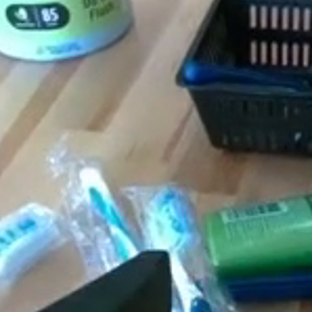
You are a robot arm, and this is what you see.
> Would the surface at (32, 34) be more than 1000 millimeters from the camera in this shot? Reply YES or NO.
NO
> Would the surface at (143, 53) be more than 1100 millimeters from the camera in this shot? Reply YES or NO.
NO
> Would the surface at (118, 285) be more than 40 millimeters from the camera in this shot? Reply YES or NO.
YES
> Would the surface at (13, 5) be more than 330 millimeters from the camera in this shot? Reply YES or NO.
YES
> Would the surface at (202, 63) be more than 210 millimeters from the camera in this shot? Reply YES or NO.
YES
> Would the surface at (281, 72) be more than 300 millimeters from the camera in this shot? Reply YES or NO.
YES
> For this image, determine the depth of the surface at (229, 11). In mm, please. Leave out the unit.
432
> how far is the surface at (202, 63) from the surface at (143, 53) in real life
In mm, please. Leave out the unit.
142
